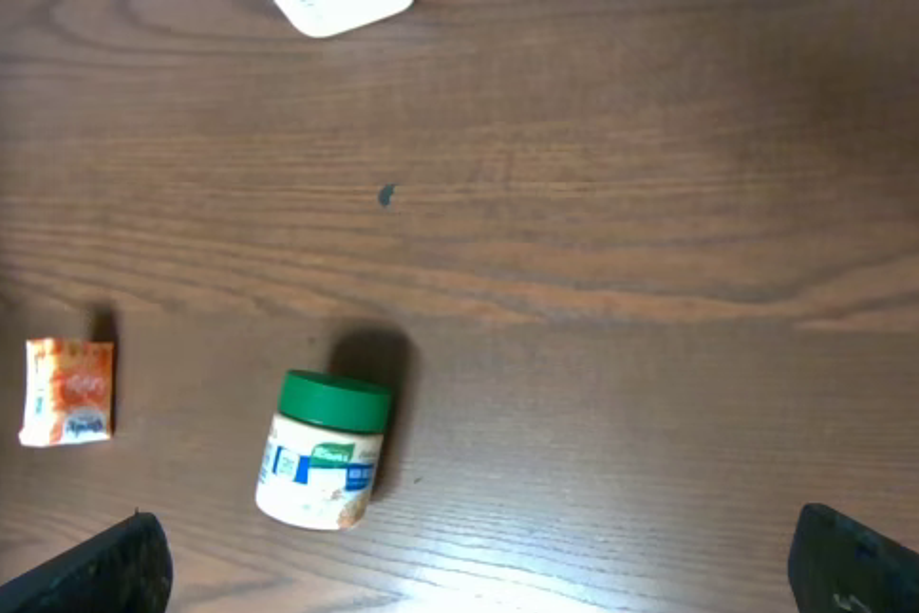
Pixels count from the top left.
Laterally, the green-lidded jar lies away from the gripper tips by 78 millimeters to the left.
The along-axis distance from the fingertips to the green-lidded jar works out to 228 millimeters.
